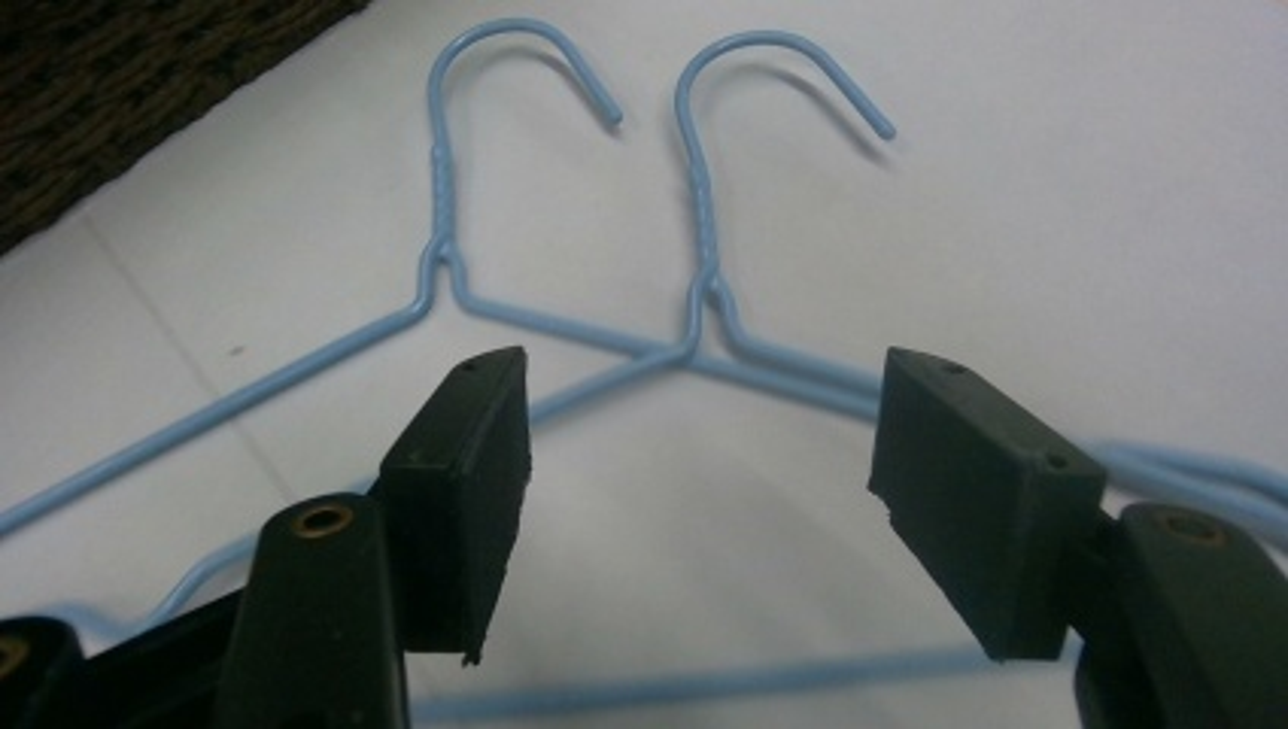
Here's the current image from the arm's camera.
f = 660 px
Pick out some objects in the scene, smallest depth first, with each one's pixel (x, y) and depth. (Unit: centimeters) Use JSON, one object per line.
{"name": "blue wire hanger", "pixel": [1256, 496], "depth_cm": 14.4}
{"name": "blue wire hanger", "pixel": [812, 381], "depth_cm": 16.5}
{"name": "blue wire hanger", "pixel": [441, 250], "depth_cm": 18.9}
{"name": "brown woven basket", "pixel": [86, 86], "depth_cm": 19.6}

